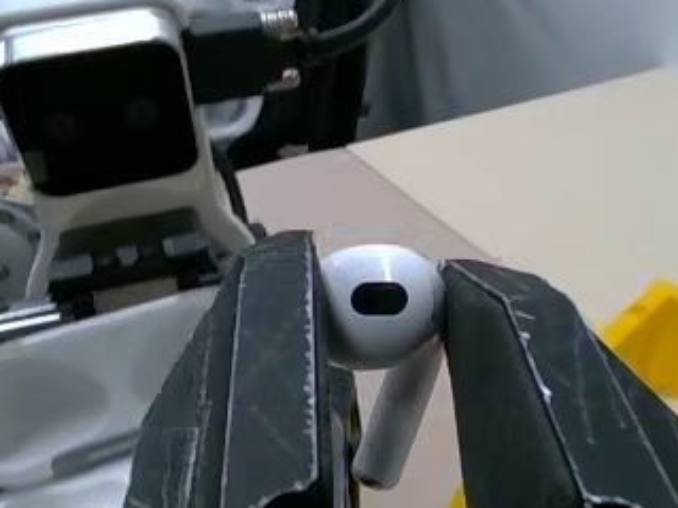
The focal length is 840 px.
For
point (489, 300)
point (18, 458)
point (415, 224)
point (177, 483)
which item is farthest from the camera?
point (415, 224)

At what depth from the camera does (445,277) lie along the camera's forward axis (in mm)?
100

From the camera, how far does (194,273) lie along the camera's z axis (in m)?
0.202

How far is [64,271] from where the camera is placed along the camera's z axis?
197 mm

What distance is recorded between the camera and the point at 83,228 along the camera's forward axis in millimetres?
191

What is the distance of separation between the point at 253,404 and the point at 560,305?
1.27 inches

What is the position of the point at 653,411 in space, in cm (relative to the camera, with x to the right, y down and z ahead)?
(2.5, 1.3, 6.8)

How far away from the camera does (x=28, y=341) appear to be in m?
0.163

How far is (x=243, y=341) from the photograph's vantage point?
0.071 m

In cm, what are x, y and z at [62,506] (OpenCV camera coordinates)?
(-5.0, 4.6, 15.2)

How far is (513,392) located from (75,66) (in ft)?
0.405

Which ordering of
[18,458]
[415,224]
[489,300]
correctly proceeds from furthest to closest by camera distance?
[415,224], [18,458], [489,300]

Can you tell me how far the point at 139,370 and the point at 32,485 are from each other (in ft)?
0.094

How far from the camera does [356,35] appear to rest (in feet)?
0.683

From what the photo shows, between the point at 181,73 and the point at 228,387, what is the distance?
0.119 metres

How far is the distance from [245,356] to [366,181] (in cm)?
64.2

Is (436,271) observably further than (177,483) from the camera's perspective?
Yes

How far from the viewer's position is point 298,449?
2.40 inches

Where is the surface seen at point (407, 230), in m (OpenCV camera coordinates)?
(0.050, -0.018, 0.624)

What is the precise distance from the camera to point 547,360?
0.072 m

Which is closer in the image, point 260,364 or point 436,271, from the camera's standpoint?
point 260,364

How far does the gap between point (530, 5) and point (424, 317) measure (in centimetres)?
109.5

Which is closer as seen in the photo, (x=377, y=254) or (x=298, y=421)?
(x=298, y=421)
